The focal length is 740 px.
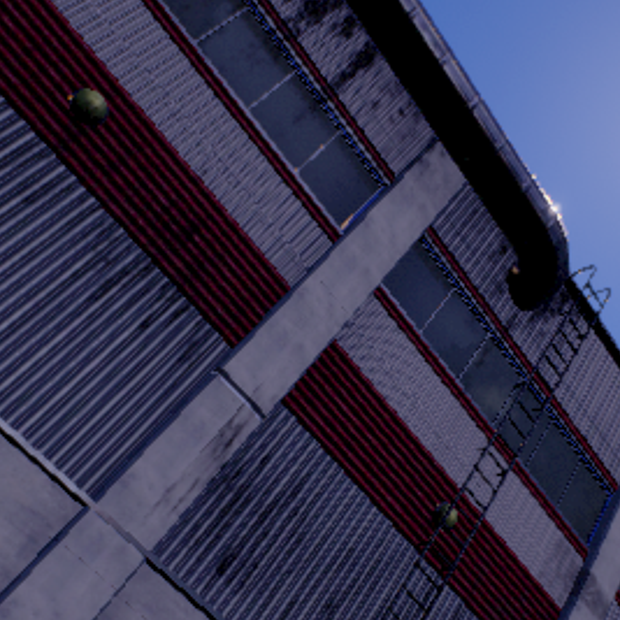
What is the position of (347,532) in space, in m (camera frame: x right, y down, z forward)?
(0.59, 3.46, 11.07)

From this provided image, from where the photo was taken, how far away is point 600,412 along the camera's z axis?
50.1ft

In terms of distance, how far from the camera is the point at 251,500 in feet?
34.1

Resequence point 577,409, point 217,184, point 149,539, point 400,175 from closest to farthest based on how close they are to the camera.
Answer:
point 149,539 < point 217,184 < point 400,175 < point 577,409

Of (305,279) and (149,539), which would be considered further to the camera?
(305,279)

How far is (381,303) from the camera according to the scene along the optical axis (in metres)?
12.7

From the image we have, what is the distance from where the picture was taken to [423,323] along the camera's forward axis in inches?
523

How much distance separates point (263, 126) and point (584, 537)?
9.87 meters

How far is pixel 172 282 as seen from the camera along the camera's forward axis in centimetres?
1070

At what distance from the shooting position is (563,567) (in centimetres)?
1347

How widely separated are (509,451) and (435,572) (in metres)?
2.94

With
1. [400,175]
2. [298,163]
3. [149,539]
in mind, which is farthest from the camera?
[400,175]

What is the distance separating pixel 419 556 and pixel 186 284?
18.5 ft

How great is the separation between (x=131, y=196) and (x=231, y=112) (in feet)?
7.49

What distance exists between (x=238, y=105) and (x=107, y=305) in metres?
3.94

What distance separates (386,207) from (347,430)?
3939mm

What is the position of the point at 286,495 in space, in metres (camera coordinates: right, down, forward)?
(-0.32, 2.75, 10.70)

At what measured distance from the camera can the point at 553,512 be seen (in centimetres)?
1372

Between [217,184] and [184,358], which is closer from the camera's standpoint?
[184,358]

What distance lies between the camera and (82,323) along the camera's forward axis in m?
9.85

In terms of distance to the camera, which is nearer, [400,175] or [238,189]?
[238,189]

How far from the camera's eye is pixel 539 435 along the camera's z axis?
1424 centimetres

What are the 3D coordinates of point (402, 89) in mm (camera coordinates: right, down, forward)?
(1777, -3902, 14327)
